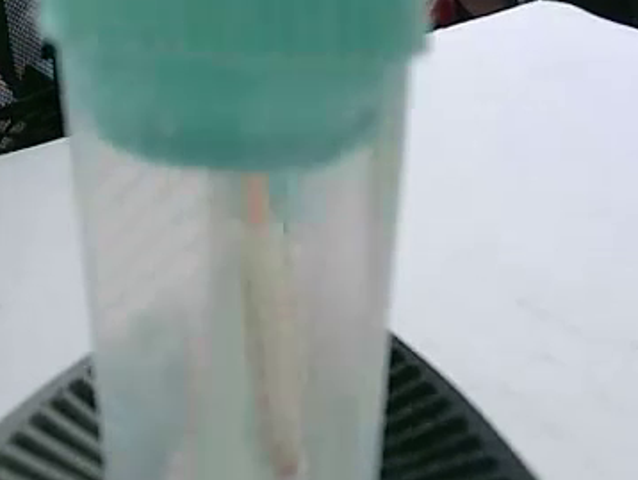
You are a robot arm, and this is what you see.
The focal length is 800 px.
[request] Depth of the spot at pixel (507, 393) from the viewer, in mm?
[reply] Roughly 326 mm from the viewpoint.
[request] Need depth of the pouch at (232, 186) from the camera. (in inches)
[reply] The camera is 2.6 in from the pouch at (232, 186).
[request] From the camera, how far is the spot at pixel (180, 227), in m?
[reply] 0.070 m.
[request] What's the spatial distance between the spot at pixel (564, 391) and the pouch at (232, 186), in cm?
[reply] That's roughly 28.6 cm.
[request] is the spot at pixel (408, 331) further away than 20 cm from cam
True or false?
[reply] True.
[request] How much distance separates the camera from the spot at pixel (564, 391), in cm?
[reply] Around 32.7 cm.
